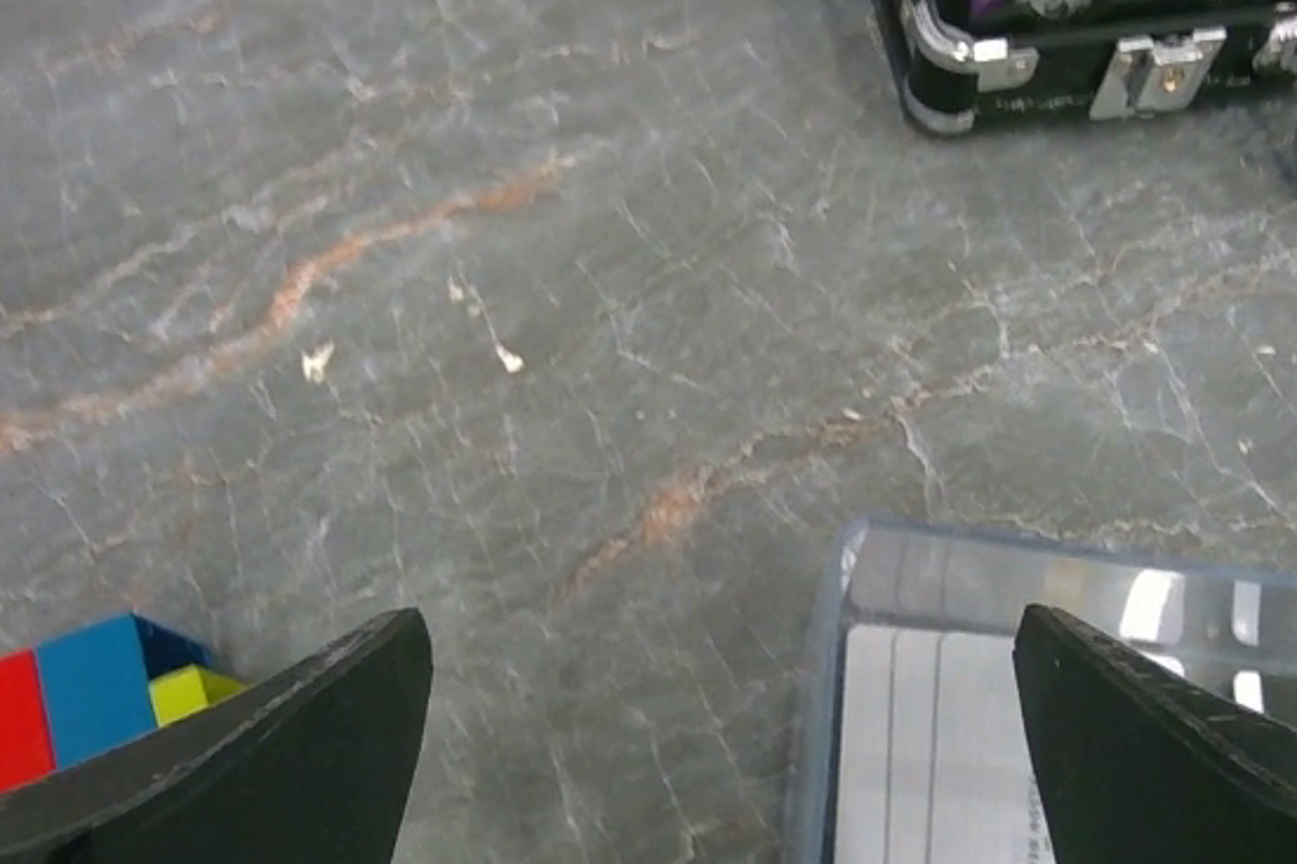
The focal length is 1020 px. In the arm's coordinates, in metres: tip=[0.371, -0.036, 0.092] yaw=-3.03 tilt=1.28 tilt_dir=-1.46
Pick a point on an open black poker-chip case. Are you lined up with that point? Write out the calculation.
Open black poker-chip case: pixel (1279, 12)
Spot straight below the gripper: (729, 735)
Error right in the image ≈ 0.136 m
Error up in the image ≈ 0.168 m
Image right, in the arm's axes = (cos(yaw), sin(yaw)) = (cos(-3.03), sin(-3.03)) = (-0.994, -0.111)
Image up, in the arm's axes = (-sin(yaw), cos(yaw)) = (0.111, -0.994)
Move = error right × image right + error up × image up = 0.136 × (-0.994, -0.111) + 0.168 × (0.111, -0.994) = (-0.117, -0.182) m
New position = tip + move = (0.371, -0.036) + (-0.117, -0.182) = (0.254, -0.218) m
Length of the move = √((-0.117)² + (-0.182)²) = 0.216 m
Lined up (within 0.02 m)? 0.216 ≥ 0.02, so no
